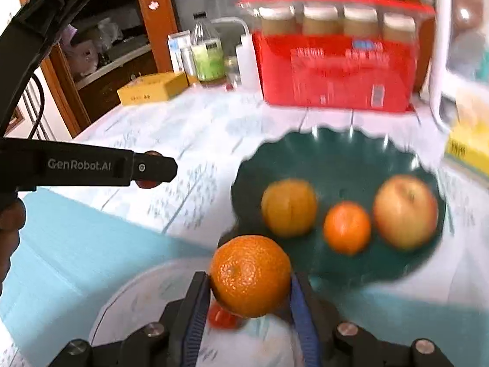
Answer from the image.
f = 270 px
(1) Work out which of the small orange @ (x=249, y=270) and the plate @ (x=346, y=166) is closer to the camera.
Solution: The small orange.
(2) How wide is the small orange @ (x=249, y=270) from the gripper's point of view?
Solution: 0.038 m.
